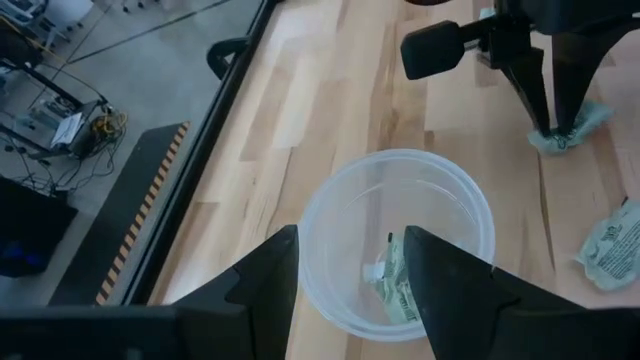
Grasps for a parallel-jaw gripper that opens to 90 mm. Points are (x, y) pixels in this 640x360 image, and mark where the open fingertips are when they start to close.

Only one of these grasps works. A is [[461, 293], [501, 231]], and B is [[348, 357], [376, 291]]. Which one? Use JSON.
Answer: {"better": "B", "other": "off_balance"}

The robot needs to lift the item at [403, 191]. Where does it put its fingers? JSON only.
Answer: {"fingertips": [[309, 306], [359, 270]]}

